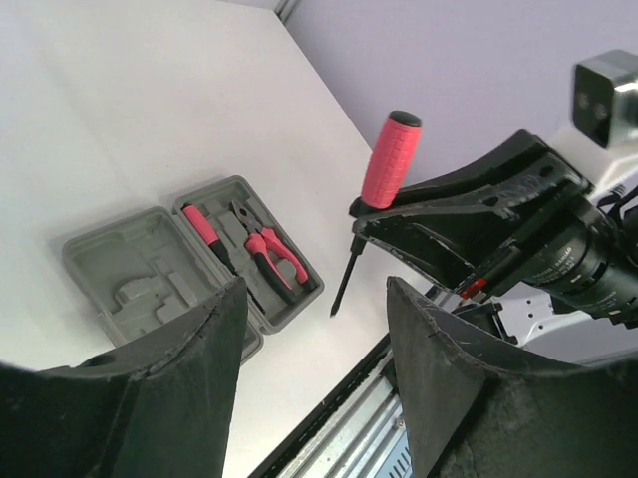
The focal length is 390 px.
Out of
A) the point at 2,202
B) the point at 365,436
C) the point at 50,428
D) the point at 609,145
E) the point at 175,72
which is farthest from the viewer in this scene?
the point at 175,72

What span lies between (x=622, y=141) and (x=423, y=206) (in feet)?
0.362

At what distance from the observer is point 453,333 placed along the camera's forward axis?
0.298ft

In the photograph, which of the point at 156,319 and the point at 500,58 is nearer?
the point at 156,319

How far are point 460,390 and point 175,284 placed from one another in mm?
395

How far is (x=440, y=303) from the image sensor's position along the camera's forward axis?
0.710 metres

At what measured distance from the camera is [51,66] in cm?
47.1

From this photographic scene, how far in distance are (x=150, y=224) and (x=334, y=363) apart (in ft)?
0.953

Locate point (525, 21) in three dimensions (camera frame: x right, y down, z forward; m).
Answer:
(0.347, -0.372, 0.652)

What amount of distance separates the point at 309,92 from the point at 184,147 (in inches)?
14.15

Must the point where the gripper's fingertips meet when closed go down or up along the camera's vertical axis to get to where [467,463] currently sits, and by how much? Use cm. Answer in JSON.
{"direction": "down", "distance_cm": 2.5}

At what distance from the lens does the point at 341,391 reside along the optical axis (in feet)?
1.659

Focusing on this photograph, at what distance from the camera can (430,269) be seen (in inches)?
9.87

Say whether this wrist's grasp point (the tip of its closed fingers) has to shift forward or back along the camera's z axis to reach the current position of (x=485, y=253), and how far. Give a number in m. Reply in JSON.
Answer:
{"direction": "forward", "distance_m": 0.088}

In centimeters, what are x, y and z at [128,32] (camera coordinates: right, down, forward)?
(-28.9, -31.0, 57.3)

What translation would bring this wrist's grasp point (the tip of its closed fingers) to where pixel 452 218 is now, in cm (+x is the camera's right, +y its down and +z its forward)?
(8.0, -3.1, 8.2)

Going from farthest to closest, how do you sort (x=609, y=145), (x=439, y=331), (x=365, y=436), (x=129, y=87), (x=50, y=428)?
(x=129, y=87) → (x=365, y=436) → (x=609, y=145) → (x=439, y=331) → (x=50, y=428)

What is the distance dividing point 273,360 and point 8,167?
1.141 feet

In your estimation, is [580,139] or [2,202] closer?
[580,139]

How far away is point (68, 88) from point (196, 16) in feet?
1.058

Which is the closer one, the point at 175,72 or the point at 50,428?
the point at 50,428

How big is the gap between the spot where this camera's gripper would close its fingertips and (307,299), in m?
0.363

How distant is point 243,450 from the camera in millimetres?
397

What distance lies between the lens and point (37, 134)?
42.2 centimetres

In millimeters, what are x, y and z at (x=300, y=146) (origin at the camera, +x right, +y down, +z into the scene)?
(-38, -167, 695)

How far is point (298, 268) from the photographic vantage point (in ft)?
1.727

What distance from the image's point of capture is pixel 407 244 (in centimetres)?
24.3
